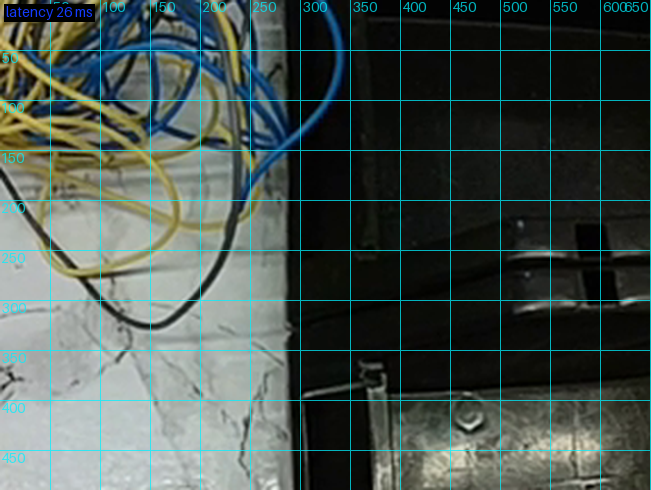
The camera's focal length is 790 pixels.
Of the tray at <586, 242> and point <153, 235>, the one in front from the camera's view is the tray at <586, 242>.
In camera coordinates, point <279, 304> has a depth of 9 inches.
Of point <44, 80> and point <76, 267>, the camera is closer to point <44, 80>.
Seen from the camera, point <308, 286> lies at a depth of 7 inches.
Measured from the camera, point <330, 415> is 7 inches away.
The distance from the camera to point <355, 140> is 7 inches.
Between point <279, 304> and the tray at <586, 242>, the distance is 4 inches.
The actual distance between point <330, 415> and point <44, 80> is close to 4 inches.
